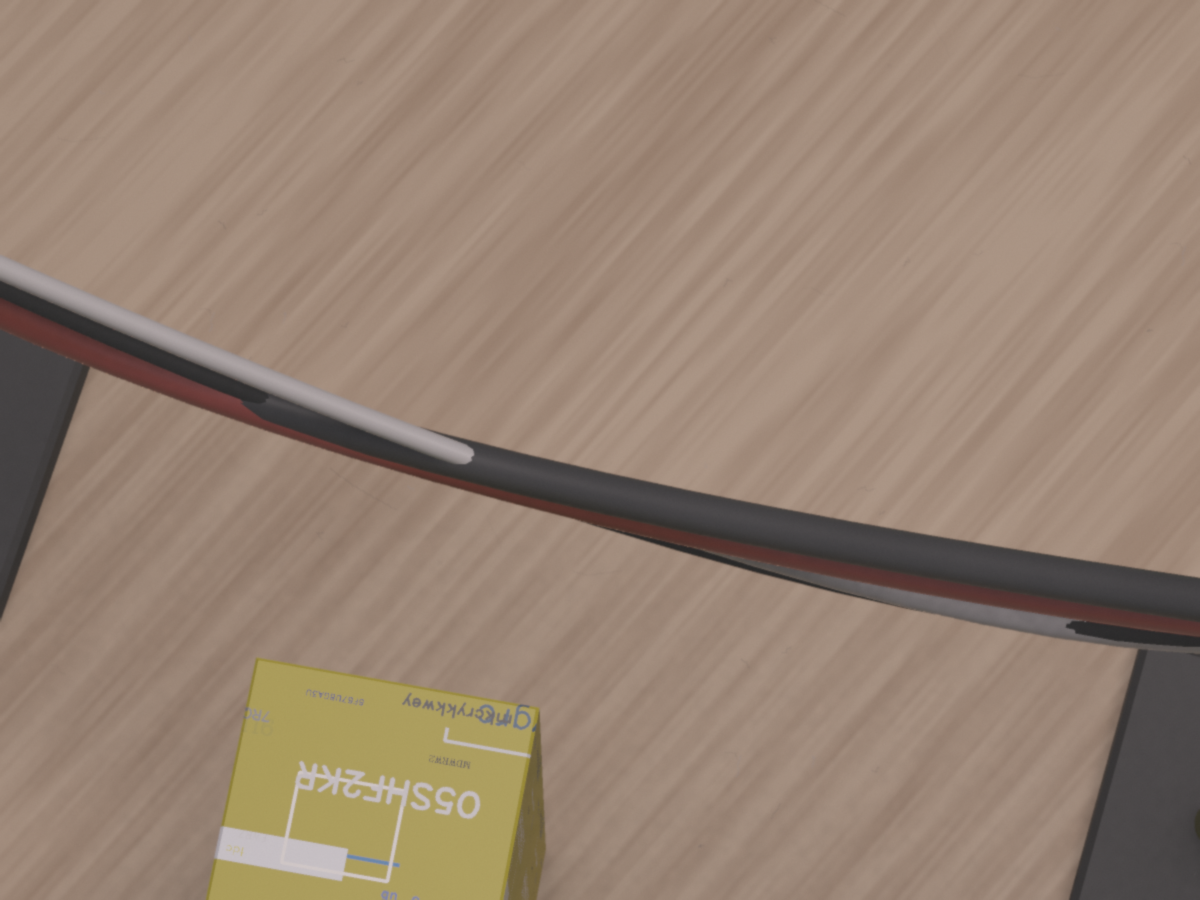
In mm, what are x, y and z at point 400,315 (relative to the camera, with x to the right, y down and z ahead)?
(-58, -39, 1241)

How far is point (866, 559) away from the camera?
1017 millimetres

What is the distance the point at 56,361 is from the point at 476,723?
25.7 cm

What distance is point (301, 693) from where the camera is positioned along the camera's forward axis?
1.020m

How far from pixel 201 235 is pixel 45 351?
61 millimetres

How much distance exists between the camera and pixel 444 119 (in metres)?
1.258

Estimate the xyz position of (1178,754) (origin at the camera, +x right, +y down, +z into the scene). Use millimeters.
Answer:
(162, 85, 1191)

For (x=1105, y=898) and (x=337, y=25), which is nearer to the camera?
(x=1105, y=898)

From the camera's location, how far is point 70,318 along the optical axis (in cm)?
104.1

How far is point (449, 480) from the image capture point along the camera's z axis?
3.475 ft

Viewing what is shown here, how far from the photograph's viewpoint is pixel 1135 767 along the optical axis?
1190 mm

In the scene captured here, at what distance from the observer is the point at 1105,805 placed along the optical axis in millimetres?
1187

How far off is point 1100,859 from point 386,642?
0.211m

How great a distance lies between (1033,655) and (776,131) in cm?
17.5

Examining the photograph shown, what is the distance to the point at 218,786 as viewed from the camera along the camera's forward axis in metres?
1.203

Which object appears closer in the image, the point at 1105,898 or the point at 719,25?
the point at 1105,898

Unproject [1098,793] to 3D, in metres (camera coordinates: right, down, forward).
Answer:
(0.141, 0.097, 1.199)

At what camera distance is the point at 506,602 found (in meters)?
1.218

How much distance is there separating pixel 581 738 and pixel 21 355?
0.195 metres

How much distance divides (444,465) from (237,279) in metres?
0.209
